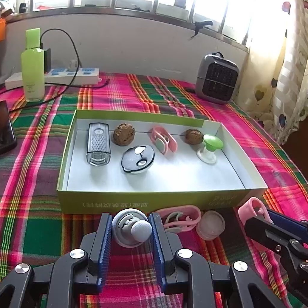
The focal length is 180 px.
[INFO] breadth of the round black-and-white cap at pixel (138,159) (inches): 1.6
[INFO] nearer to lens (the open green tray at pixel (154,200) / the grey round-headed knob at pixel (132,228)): grey round-headed knob
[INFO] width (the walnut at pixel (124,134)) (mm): 28
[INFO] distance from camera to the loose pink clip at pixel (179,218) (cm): 17.4
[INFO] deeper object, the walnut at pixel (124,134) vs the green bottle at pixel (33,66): green bottle
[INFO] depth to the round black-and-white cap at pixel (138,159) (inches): 8.2
